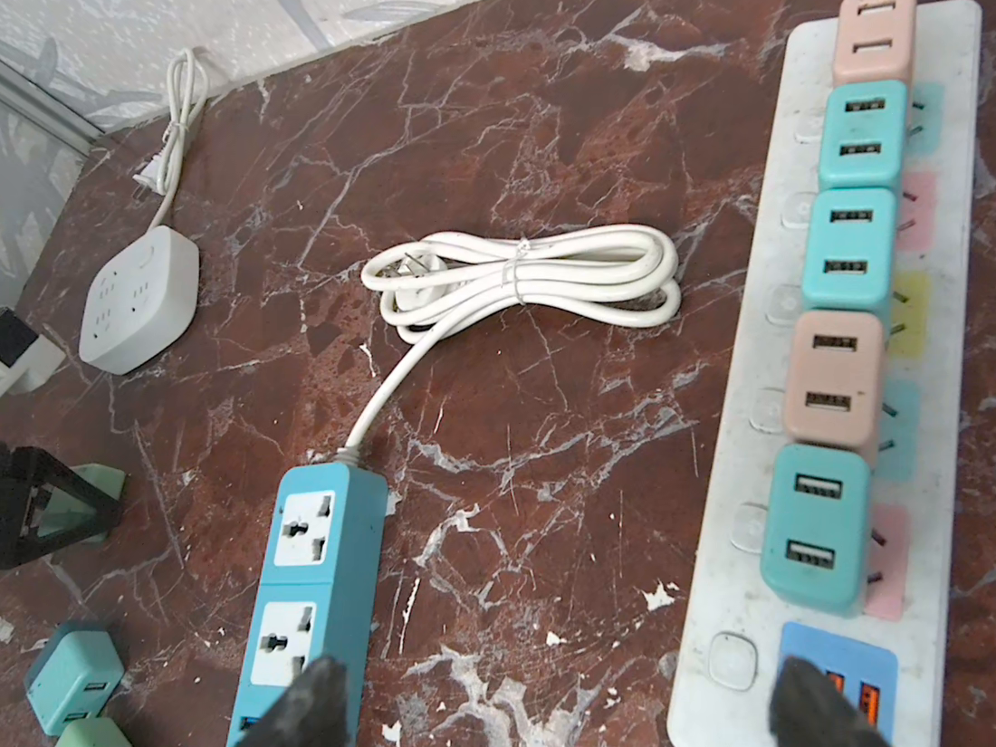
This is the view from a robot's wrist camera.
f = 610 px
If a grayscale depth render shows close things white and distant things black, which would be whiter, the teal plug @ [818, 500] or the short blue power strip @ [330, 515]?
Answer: The teal plug.
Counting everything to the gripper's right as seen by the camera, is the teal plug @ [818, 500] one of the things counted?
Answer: Yes.
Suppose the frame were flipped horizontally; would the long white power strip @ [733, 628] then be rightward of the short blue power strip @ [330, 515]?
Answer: No.
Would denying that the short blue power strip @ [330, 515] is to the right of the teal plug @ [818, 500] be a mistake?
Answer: No.
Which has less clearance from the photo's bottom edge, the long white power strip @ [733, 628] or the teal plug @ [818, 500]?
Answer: The long white power strip.
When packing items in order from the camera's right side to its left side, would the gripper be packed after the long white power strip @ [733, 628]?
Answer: Yes.
